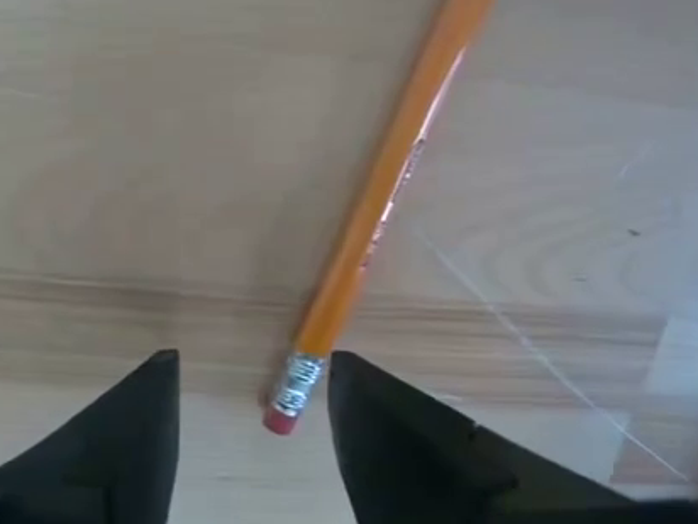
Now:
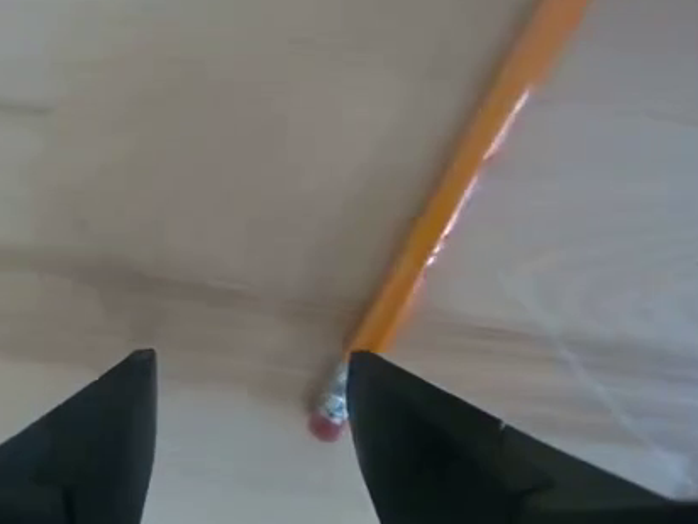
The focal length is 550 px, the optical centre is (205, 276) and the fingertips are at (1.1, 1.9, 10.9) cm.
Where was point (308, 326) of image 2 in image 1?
[256, 321]
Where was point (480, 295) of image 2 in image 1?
[421, 277]
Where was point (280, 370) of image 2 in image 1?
[233, 368]
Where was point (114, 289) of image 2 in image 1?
[64, 302]
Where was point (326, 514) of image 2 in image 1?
[290, 509]
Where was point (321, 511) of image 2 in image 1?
[285, 506]
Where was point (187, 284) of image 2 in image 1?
[134, 290]
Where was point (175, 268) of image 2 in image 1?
[120, 276]
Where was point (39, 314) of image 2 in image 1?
out of view
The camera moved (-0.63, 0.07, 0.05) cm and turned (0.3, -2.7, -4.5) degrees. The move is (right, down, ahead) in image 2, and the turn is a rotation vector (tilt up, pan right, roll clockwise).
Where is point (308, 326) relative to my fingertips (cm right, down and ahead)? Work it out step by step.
Same point in image 1: (256, 321)
Lens distortion: small
With the camera's turn undone = (256, 321) rotated by (-0.3, 2.7, 4.5) degrees = (278, 329)
Disparity in x = 278 - 308 = -30 px
Pixels from centre = 278 - 205 = 73 px
Depth = (focal length × move right - pixels from centre × move ahead) / disparity = (550 × (-0.63) - 73 × 0.05) / (-30) = (-346.5 - 3.65) / (-30) = -350.15 / (-30) = 11.7 cm
Right of the camera = (x - centre x) × depth / focal length = (308 - 205) × 11.7 / 550 = 2.2 cm
Down from the camera = (y - centre y) × depth / focal length = (326 - 276) × 11.7 / 550 = 1.1 cm
From the fingertips = (right, down, depth) - fingertips = (2.2, 1.1, 11.7) - (1.1, 1.9, 10.9) = (1.1, -0.8, 0.8) cm
Would the fingertips close on that exact spot? maybe
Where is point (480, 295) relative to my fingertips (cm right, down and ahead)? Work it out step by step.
Same point in image 1: (421, 277)
Lens distortion: small
With the camera's turn undone = (421, 277) rotated by (-0.3, 2.7, 4.5) degrees = (451, 298)
Disparity in x = 451 - 480 = -29 px
Pixels from centre = 451 - 205 = 246 px
Depth = (focal length × move right - pixels from centre × move ahead) / disparity = (550 × (-0.63) - 246 × 0.05) / (-29) = (-346.5 - 12.3) / (-29) = -358.8 / (-29) = 12.4 cm
Right of the camera = (x - centre x) × depth / focal length = (480 - 205) × 12.4 / 550 = 6.2 cm
Down from the camera = (y - centre y) × depth / focal length = (295 - 276) × 12.4 / 550 = 0.4 cm
From the fingertips = (right, down, depth) - fingertips = (6.2, 0.4, 12.4) - (1.1, 1.9, 10.9) = (5.1, -1.5, 1.5) cm
Would the fingertips close on that exact spot? no
